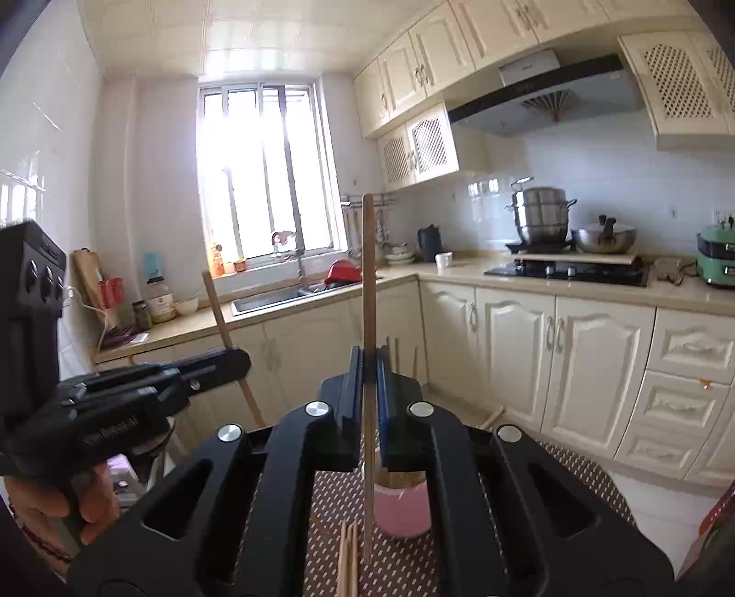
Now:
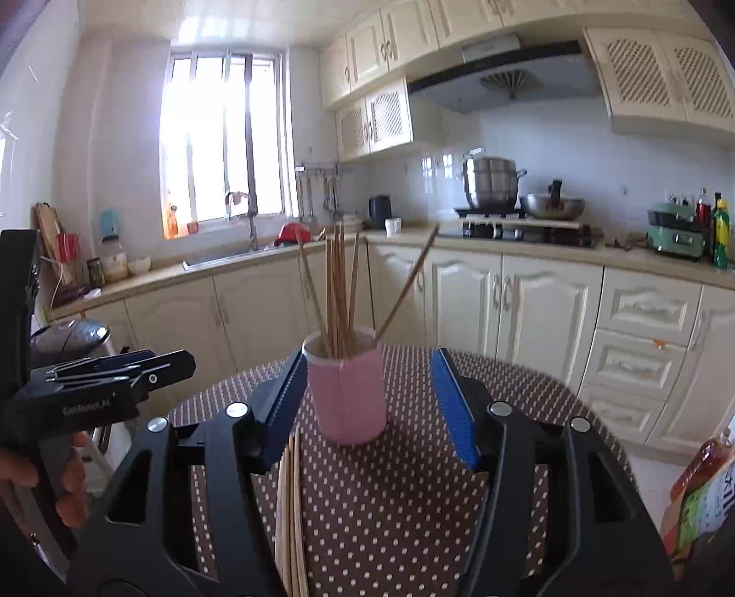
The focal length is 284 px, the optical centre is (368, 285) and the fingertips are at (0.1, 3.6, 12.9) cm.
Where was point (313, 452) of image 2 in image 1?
[370, 544]
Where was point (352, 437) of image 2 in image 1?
[405, 531]
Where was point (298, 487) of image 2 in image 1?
[355, 576]
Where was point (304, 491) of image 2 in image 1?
[361, 578]
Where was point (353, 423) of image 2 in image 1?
[407, 516]
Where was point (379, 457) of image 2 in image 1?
[428, 550]
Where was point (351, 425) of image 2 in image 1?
[405, 518]
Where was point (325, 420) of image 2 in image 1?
[381, 508]
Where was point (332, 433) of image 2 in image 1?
[388, 527]
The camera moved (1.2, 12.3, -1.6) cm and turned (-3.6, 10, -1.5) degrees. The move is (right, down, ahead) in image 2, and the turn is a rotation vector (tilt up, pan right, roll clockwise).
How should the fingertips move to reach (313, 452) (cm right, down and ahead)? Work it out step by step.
In image 1: (370, 544)
Lens distortion: too large to triangulate
Estimated depth ≈ 28.6 cm
Right of the camera ≈ -6.4 cm
Down from the camera ≈ 19.5 cm
From the fingertips = (right, down, depth) - fingertips = (-6.4, 19.5, 28.6) - (0.1, 3.6, 12.9) = (-6.5, 15.9, 15.7) cm
Would closing now pinch that exact spot? no
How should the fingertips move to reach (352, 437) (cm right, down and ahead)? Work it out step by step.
In image 1: (405, 531)
Lens distortion: too large to triangulate
Estimated depth ≈ 29.5 cm
Right of the camera ≈ -1.8 cm
Down from the camera ≈ 17.6 cm
From the fingertips = (right, down, depth) - fingertips = (-1.8, 17.6, 29.5) - (0.1, 3.6, 12.9) = (-1.9, 14.0, 16.6) cm
Would closing now pinch that exact spot? no
